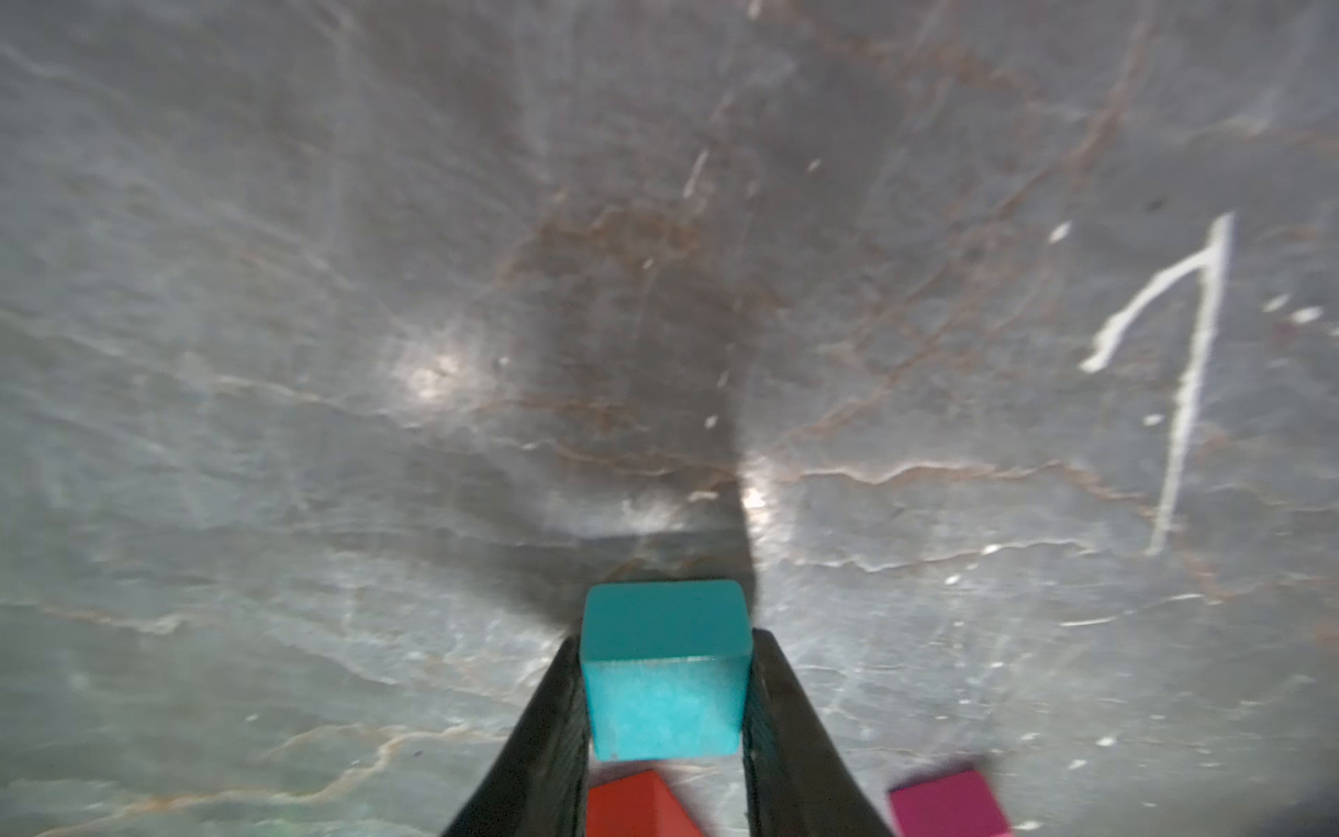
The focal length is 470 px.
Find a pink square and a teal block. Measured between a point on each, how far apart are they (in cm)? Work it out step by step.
Pink square: at (950, 806), depth ≈ 13.4 cm
Teal block: at (667, 637), depth ≈ 8.1 cm
Gap across the image ≈ 10.8 cm
Depth gap = 13.4 - 8.1 = 5.3 cm
Total distance = √(gap across the image² + depth gap²) = √(10.8² + 5.3²) = 12.0 cm
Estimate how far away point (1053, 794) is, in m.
0.154
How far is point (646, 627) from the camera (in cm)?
8.2
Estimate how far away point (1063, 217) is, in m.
0.065
